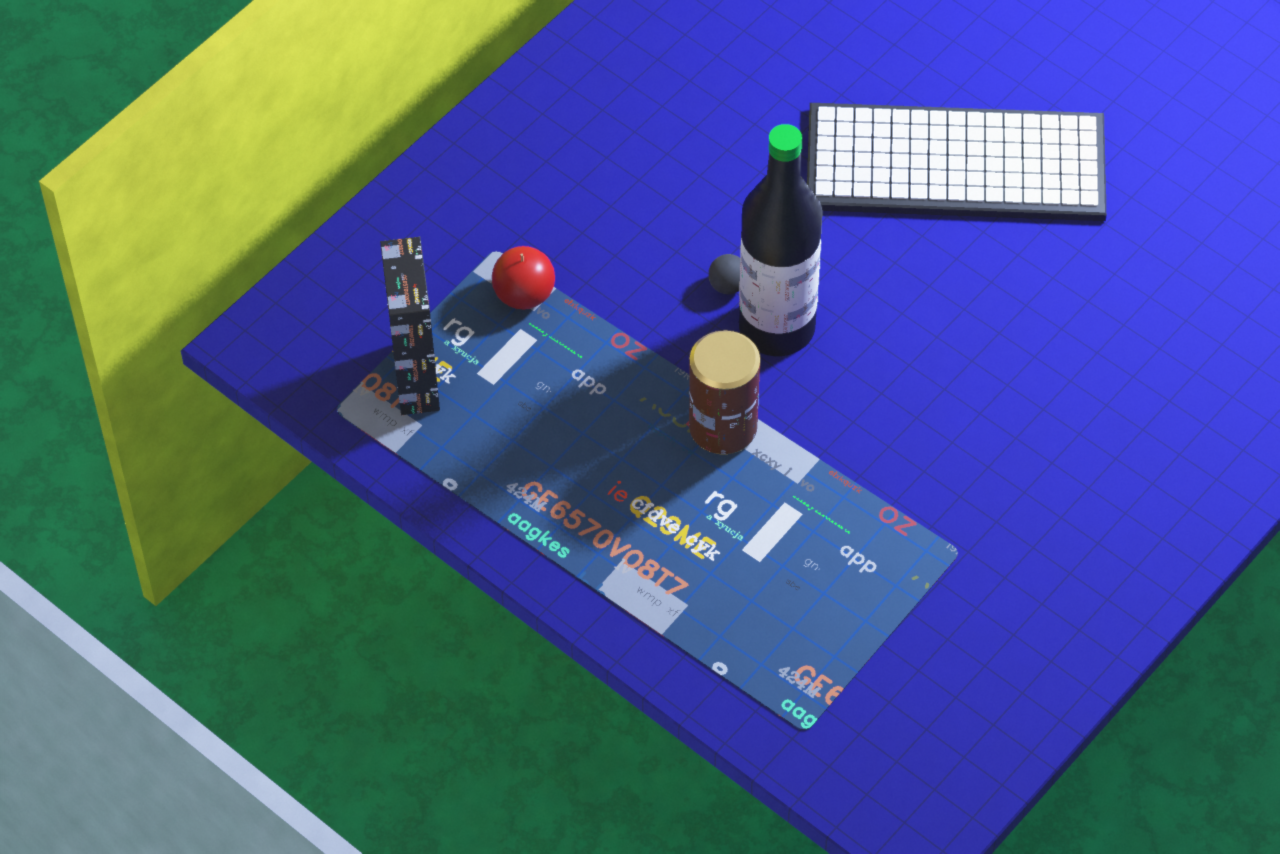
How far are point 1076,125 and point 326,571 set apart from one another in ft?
3.463

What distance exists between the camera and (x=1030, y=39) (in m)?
3.645

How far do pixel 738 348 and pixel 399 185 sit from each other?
46.0 cm

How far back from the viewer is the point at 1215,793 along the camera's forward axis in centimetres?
388.4

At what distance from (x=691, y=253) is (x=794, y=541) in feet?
1.152

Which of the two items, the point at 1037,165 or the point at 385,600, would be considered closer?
the point at 1037,165

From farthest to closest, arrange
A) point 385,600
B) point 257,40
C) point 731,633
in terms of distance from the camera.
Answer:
point 385,600 → point 257,40 → point 731,633

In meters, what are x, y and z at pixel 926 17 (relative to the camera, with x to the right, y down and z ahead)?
(0.300, -0.429, 3.662)

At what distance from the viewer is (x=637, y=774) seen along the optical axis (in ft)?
12.804

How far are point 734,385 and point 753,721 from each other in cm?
31.4

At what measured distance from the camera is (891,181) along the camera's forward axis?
3.529 metres

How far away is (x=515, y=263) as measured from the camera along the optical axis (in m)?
3.421

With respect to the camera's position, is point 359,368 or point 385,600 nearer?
point 359,368

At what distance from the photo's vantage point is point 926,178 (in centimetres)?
352.7

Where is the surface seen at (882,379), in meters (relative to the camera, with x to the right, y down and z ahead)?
(0.237, -0.046, 3.415)

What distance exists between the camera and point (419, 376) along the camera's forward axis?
334.2 cm

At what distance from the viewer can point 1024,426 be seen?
3384mm

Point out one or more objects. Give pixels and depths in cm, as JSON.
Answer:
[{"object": "ball", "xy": [725, 274], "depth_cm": 344.1}, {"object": "box", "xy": [410, 325], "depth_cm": 326.9}]
